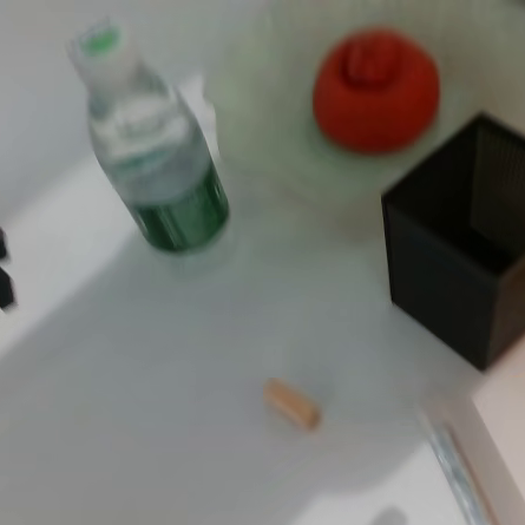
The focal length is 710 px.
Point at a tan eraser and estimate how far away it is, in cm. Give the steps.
Location: (288, 400)
Endpoints: (267, 385), (317, 423)
Apparent span = sqrt((317 - 267)**2 + (423 - 385)**2) = 63 px
True span ~ 3.5 cm
Depth = focal length * true span / apparent span = 710 * 3.5 / 63 = 39.4 cm
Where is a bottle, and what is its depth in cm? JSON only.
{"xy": [146, 136], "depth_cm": 37.7}
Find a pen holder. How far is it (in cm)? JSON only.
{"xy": [487, 223], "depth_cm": 41.7}
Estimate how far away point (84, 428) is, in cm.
42.3
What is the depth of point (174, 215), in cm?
41.5
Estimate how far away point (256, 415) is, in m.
0.407
